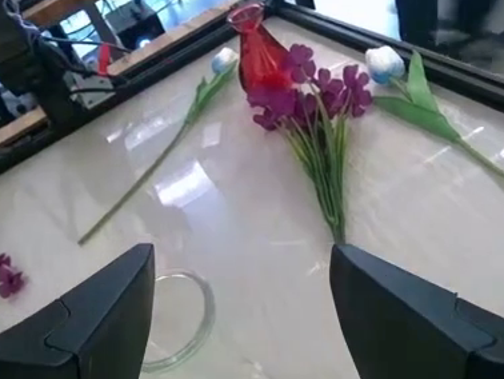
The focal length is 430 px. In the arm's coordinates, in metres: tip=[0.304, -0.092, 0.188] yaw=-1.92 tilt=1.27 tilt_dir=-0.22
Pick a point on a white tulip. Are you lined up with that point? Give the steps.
White tulip: pixel (384, 63)
Where the gripper would land if lowered straight down: below the picture
Error right in the picture ~ 0.115 m
Error up in the picture ~ 0.346 m
Picture right, in the arm's axes = (cos(yaw), sin(yaw)) = (cos(-1.92), sin(-1.92)) = (-0.342, -0.940)
Picture up, in the arm's axes = (-sin(yaw), cos(yaw)) = (0.940, -0.342)
Move = error right * picture right + error up * picture up = 0.115 * (-0.342, -0.940) + 0.346 * (0.940, -0.342) = (0.286, -0.226) m
New position = tip + move = (0.304, -0.092) + (0.286, -0.226) = (0.590, -0.318) m
Distance to move = sqrt(0.286**2 + (-0.226)**2) = 0.365 m
Lined up (within 0.02 m)? 0.365 >= 0.02, so no
